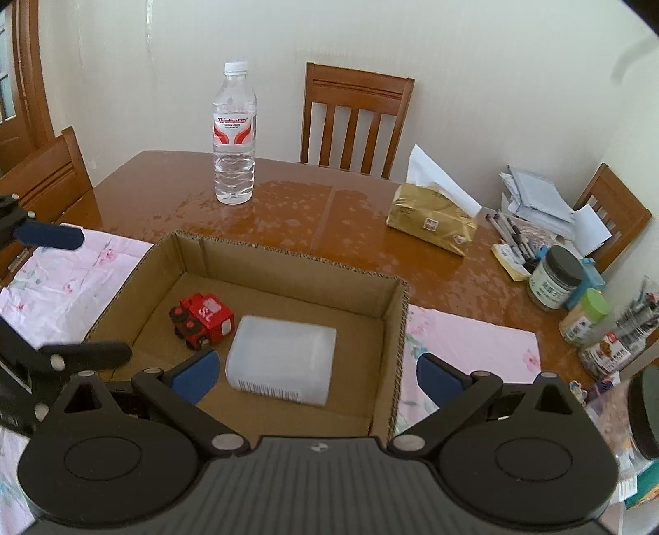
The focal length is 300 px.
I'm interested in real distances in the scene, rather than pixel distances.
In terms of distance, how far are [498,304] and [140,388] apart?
0.423 m

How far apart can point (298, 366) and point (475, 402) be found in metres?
0.174

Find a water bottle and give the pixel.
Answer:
(233, 135)

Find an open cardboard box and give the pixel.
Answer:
[392,329]

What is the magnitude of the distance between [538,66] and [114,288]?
1.400m

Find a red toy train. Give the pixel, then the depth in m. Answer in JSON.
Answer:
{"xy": [203, 319], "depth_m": 0.264}

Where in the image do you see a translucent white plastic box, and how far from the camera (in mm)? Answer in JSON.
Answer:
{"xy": [282, 359], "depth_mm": 234}

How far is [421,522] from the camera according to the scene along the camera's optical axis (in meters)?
0.034

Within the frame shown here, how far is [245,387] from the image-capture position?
0.238m

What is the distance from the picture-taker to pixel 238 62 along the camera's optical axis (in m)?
0.322

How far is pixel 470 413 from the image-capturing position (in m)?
0.065

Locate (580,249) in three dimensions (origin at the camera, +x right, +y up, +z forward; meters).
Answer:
(1.000, 0.127, 0.853)

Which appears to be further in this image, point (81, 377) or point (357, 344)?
point (357, 344)

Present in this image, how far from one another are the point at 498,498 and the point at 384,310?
0.281 meters

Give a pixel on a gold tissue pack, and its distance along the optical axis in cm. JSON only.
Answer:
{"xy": [432, 227], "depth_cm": 41.9}

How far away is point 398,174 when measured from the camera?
3.881ft

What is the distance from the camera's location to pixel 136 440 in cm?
5.0

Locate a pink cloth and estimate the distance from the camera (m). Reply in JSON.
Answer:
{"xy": [65, 280], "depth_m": 0.320}

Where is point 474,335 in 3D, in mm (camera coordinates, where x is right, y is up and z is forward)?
(185, -64, 330)

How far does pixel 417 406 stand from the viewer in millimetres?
268

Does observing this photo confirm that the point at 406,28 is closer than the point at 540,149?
Yes

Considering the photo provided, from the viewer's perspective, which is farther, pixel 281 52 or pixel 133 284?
pixel 281 52

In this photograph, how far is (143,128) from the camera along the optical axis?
3.919 feet
